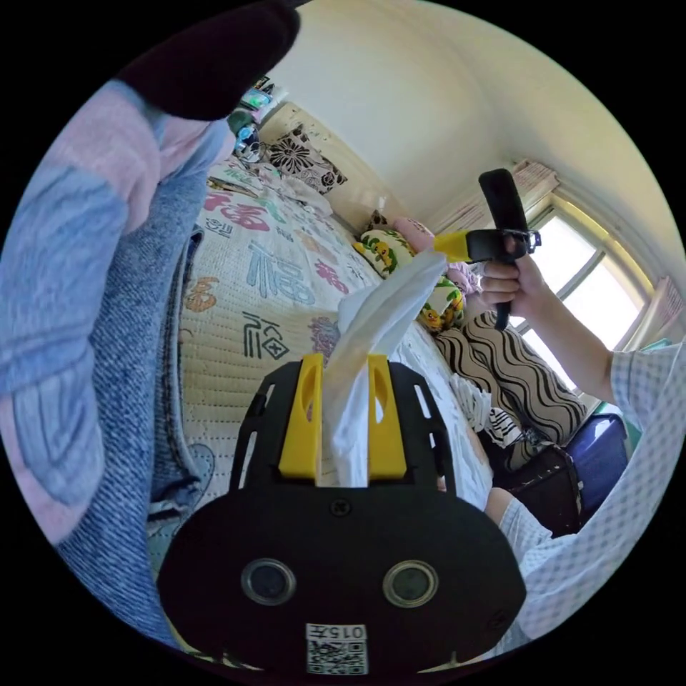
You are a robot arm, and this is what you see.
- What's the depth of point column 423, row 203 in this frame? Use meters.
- 2.38m.
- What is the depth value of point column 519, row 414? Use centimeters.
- 125cm.
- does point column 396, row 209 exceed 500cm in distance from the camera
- No.
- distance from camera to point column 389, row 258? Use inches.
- 70in.
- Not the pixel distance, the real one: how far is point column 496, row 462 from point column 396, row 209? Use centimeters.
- 306cm.
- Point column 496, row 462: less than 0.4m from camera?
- No.
